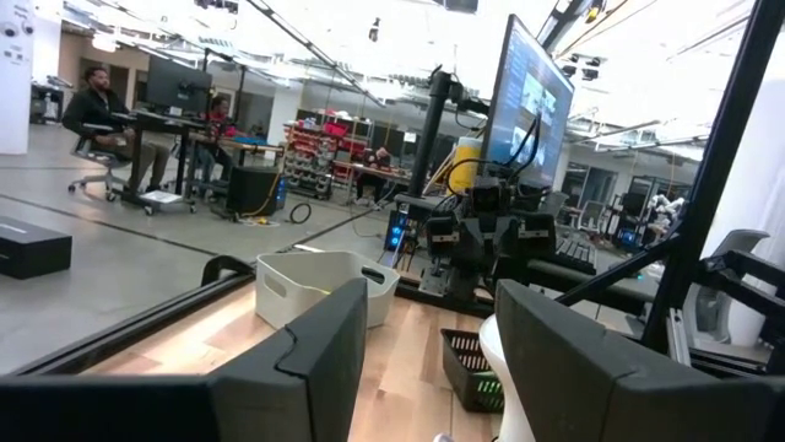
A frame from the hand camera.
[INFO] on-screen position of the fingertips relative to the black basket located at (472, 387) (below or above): Above
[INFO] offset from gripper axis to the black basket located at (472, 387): Right by 63 millimeters; down by 221 millimeters
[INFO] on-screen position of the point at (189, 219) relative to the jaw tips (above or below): Above
